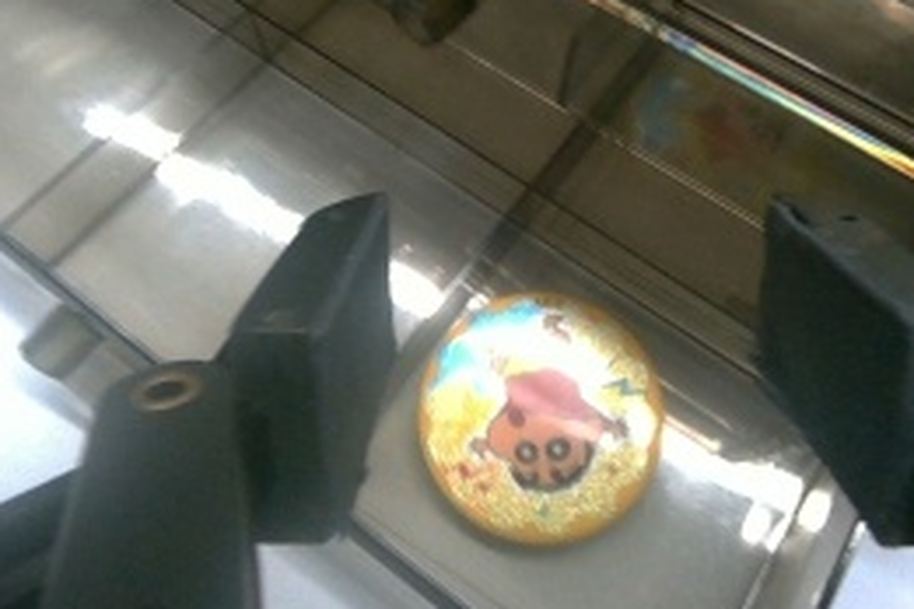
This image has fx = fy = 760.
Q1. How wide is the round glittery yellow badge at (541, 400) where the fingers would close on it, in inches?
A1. About 1.7 in

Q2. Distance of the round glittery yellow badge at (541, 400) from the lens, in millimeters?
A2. About 141 mm

